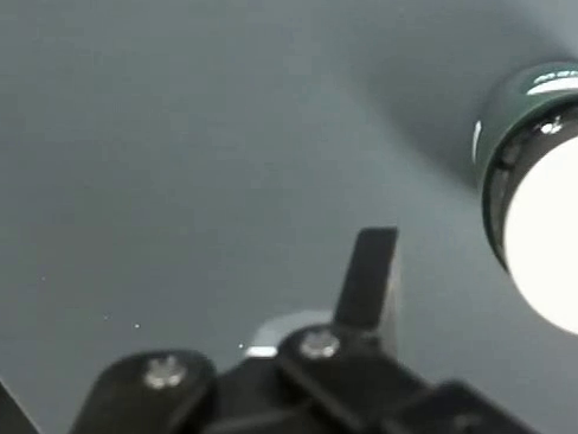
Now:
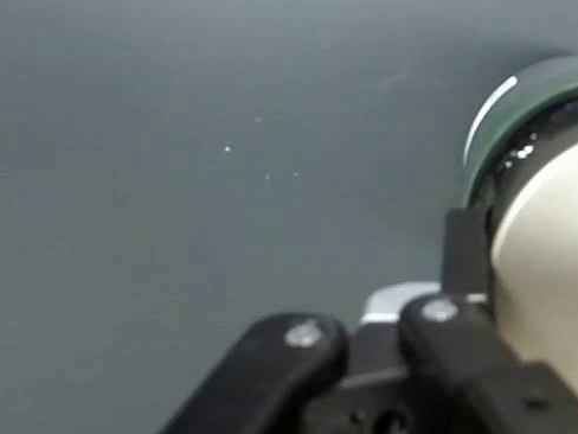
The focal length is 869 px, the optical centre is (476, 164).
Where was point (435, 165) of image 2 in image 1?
[525, 33]
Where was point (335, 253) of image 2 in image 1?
[418, 73]
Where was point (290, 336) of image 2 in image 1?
on the gripper
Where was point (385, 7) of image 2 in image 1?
out of view
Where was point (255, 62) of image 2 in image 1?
out of view
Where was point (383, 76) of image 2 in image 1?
out of view
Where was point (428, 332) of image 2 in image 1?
on the gripper
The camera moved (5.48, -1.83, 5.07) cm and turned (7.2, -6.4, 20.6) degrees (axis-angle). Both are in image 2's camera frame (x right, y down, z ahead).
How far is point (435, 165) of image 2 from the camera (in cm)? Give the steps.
Same point in image 1: (525, 33)
Lens distortion: small
With the camera's turn undone = (525, 33) rotated by (-7.2, 6.4, -20.6) degrees = (590, 114)
Disparity in x = 590 - 435 = 155 px
Pixels from centre = 590 - 476 = 114 px
Depth = (focal length · move right - pixels from centre · move ahead) / disparity = (869 · 5.48 - 114 · 5.07) / 155 = (4762.12 - 577.98) / 155 = 4184.14 / 155 = 27.0 cm
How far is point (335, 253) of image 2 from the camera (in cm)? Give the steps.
Same point in image 1: (418, 73)
Lens distortion: small
With the camera's turn undone = (418, 73) rotated by (-7.2, 6.4, -20.6) degrees = (505, 189)
Disparity in x = 505 - 335 = 170 px
Pixels from centre = 505 - 476 = 29 px
Depth = (focal length · move right - pixels from centre · move ahead) / disparity = (869 · 5.48 - 29 · 5.07) / 170 = (4762.12 - 147.03) / 170 = 4615.09 / 170 = 27.1 cm
